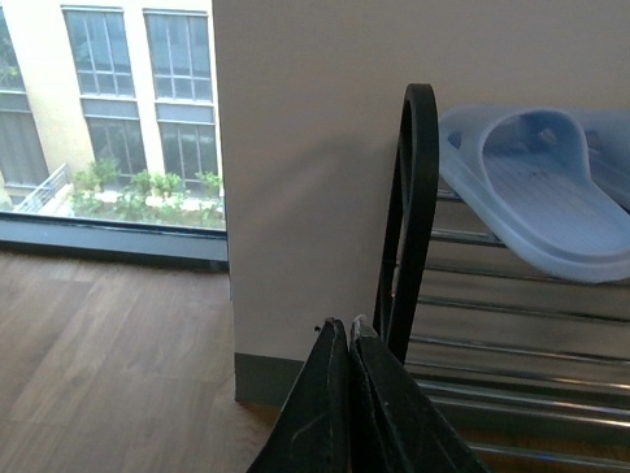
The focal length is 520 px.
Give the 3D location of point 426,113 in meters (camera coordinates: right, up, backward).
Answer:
(0.077, 0.085, -0.358)

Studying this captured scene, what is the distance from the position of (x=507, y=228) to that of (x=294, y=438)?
0.307 meters

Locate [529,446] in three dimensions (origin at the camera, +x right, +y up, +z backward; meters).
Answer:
(0.307, -0.301, -0.757)

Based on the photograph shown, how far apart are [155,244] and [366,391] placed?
1094 millimetres

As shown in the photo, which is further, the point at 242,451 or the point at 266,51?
the point at 242,451

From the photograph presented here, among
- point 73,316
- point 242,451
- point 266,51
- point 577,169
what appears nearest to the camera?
point 577,169

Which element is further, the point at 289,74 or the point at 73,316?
the point at 73,316

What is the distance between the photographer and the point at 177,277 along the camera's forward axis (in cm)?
106.9

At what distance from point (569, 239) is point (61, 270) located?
3.324 feet

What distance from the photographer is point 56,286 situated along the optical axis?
1.023m

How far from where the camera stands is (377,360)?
83 mm

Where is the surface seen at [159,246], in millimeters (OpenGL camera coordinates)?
(-337, -21, -1110)

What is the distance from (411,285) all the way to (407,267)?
0.62 inches

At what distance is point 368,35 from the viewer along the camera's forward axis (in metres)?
0.484

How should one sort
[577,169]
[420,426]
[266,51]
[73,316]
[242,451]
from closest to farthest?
1. [420,426]
2. [577,169]
3. [266,51]
4. [242,451]
5. [73,316]

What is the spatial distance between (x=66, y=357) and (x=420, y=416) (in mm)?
938

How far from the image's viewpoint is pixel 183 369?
87.1cm

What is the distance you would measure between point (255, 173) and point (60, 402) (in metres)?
0.528

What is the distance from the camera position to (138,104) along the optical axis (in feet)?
3.239

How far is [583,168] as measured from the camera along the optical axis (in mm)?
400

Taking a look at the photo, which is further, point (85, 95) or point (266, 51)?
point (85, 95)

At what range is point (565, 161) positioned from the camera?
41.6cm

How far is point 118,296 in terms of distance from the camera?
1.012m
